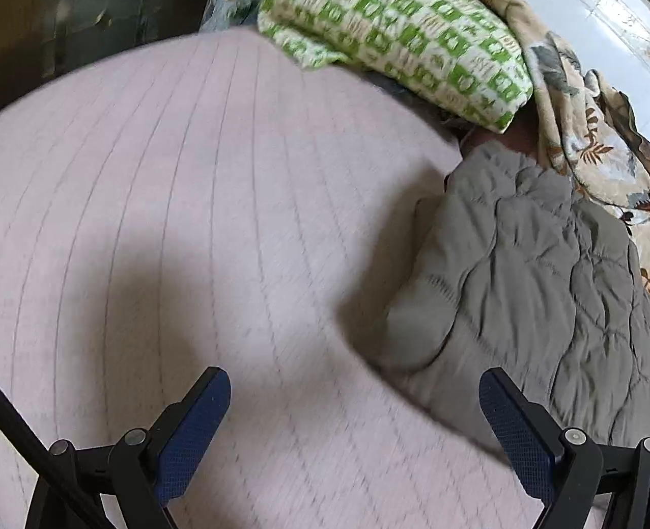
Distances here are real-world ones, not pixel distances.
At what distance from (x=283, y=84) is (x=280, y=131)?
0.419 ft

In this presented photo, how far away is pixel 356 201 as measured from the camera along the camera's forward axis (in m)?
0.294

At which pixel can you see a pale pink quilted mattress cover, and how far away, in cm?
(179, 225), 20.5 cm

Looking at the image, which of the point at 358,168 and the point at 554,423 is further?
the point at 358,168

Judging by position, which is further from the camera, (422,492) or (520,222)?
(520,222)

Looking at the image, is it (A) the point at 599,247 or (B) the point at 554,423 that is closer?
(B) the point at 554,423

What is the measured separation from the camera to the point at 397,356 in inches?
6.67

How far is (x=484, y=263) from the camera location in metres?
0.180

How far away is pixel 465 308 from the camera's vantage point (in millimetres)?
163

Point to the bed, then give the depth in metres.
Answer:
[179,194], 0.221 metres

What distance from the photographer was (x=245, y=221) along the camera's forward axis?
230 millimetres

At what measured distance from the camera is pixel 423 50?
362 millimetres

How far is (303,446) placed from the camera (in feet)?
0.501

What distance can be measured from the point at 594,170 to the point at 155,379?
661 mm

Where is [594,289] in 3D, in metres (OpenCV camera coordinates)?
(0.241, 0.019, 0.205)

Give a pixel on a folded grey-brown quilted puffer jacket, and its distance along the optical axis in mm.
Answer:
(540,291), 186 mm

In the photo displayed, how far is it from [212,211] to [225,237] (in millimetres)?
27

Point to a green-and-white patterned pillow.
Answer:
(398,26)

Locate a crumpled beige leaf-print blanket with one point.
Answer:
(627, 170)

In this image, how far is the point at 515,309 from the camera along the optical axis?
169 millimetres

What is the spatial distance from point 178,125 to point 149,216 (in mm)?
124

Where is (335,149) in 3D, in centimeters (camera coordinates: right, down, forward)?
(1.0, -12.8, 33.3)
